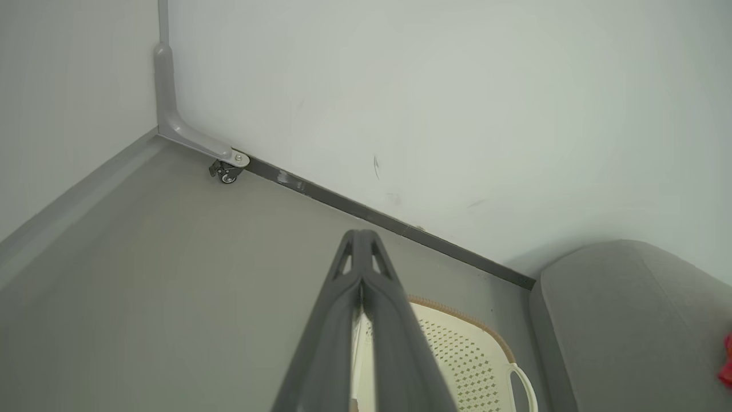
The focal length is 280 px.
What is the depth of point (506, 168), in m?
0.587
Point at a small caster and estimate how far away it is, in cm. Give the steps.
Position in the image: (222, 169)
Opposite edges: (209, 167), (236, 176)
Size in the image = sqrt((236 - 209)^2 + (176 - 167)^2) = 28 px
Real size ≈ 6.1 cm
Depth = focal length * real size / size in the image = 280 * 6.1 / 28 = 61.0 cm
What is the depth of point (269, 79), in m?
0.552
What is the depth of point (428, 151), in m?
0.596
